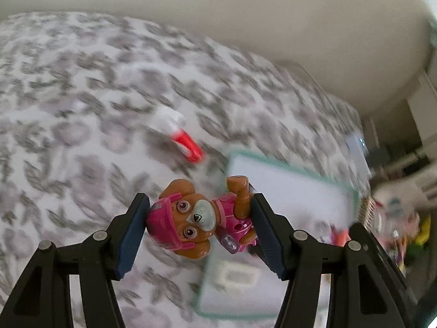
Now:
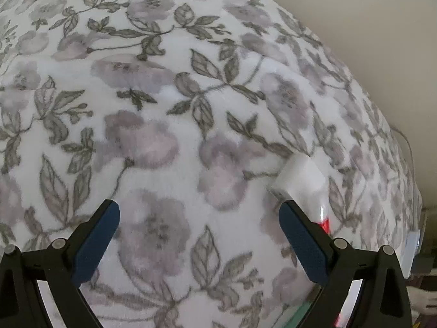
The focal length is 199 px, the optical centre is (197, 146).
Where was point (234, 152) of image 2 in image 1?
[118, 121]
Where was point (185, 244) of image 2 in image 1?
[104, 178]
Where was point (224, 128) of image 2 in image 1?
[111, 111]
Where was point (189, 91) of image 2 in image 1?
[88, 100]
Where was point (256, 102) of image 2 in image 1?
[128, 90]
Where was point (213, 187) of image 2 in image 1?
[111, 142]
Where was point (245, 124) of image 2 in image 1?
[123, 104]
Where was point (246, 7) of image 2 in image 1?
[119, 35]
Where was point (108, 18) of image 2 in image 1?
[40, 78]
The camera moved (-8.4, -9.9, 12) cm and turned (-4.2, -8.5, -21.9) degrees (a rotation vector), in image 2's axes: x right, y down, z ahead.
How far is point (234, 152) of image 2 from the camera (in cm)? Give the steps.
Same point in image 1: (118, 121)
Lens distortion: too large to triangulate
Depth ≈ 17.5 cm
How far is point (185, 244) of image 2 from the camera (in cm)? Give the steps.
Same point in image 1: (104, 178)
Lens distortion: too large to triangulate
Depth ≈ 14.7 cm
